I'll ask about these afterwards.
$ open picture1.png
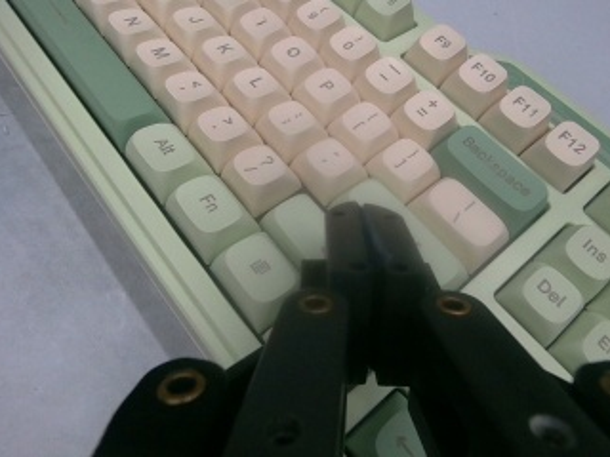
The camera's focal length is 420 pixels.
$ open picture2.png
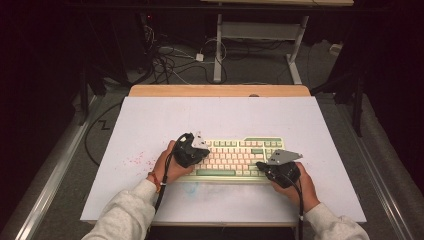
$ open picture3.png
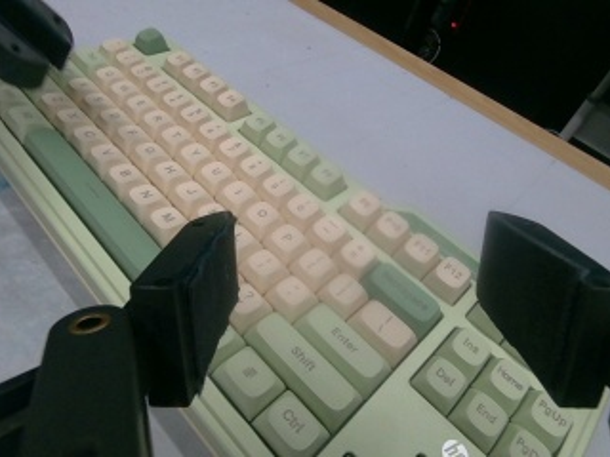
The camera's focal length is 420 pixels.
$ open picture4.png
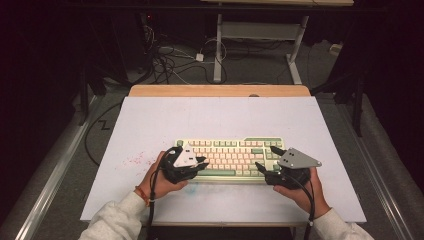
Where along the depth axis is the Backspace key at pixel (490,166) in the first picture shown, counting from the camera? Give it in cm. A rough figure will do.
12cm

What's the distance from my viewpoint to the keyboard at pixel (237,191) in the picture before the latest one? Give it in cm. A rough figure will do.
22cm

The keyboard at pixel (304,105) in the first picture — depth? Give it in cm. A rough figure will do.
14cm

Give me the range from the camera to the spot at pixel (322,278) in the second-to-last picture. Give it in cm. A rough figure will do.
19cm

